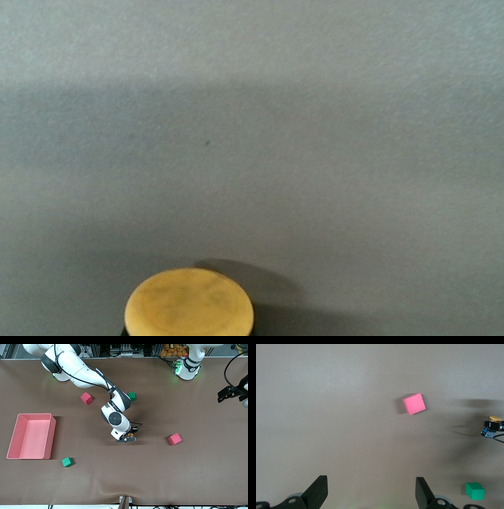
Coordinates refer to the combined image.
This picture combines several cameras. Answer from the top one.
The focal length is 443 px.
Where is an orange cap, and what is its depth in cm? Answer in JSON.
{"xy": [187, 315], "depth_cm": 12.9}
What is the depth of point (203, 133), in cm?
14.6
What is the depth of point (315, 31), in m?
0.131
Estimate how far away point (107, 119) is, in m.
0.152
